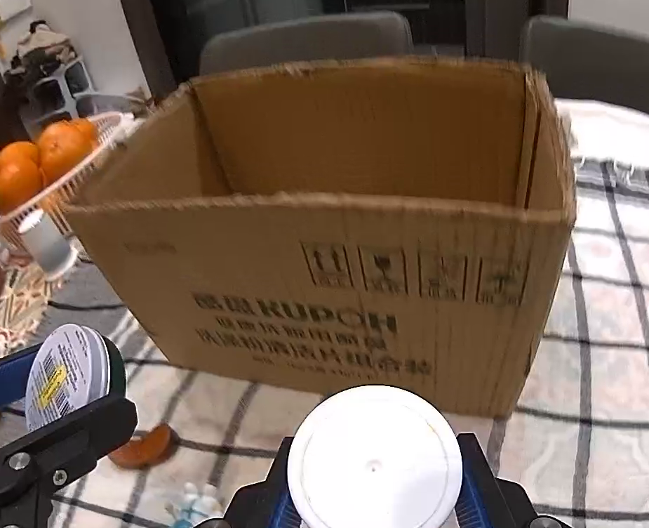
### For the log: distance between the white-lidded jar @ [376, 478] and the spot at pixel [455, 524]? Round it. Tell me briefly.
Just about 14 centimetres.

### Which one is farther, camera-wise: the white-lidded jar @ [376, 478] or the spot at pixel [57, 111]? Answer in a sentence.
My answer is the spot at pixel [57, 111].

### Checking: how far is the spot at pixel [455, 524] from my camera right now? Round it. Answer in a sentence.
Its depth is about 18 centimetres.

### From the camera's point of view, is the spot at pixel [645, 470] or the spot at pixel [466, 130] farther away? Answer in a sentence.
It would be the spot at pixel [466, 130].

### checking depth order, the spot at pixel [475, 477] or the spot at pixel [634, 227] nearer the camera? Answer in a sentence.
The spot at pixel [475, 477] is closer.

### How much is the distance from the spot at pixel [231, 121] to the spot at pixel [466, 130]? Round it. Tell me briefly.
16 centimetres

